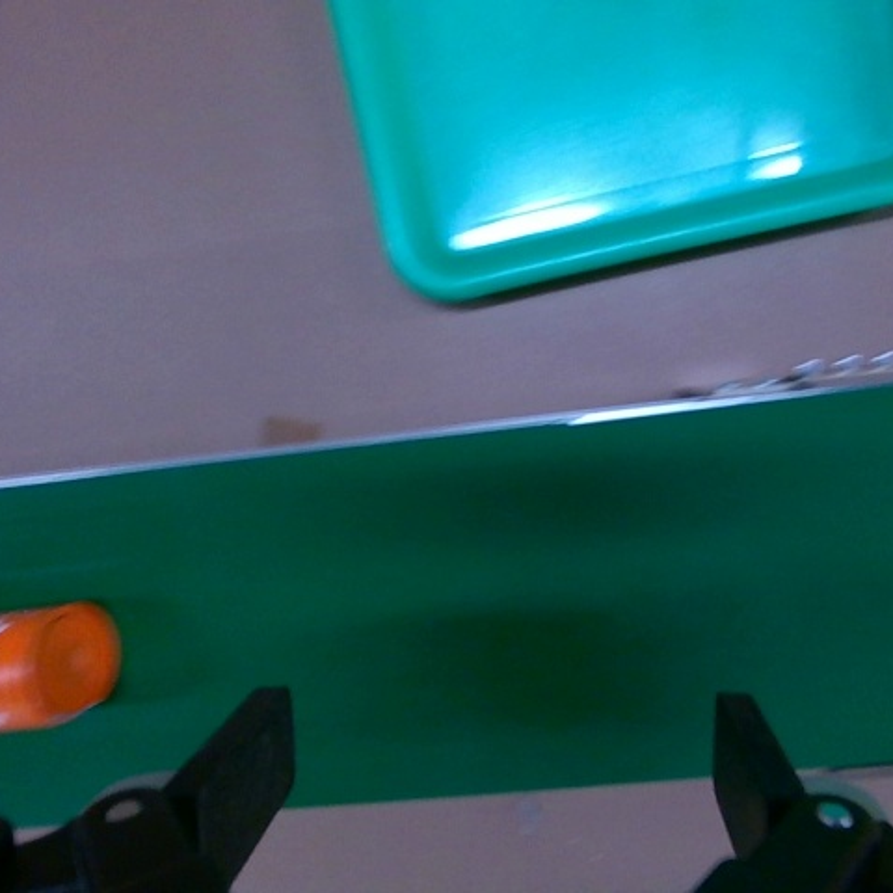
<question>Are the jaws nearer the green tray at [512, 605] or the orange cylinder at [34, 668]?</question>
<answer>green tray</answer>
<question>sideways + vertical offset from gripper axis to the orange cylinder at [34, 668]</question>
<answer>17.9 cm to the left and 3.1 cm down</answer>
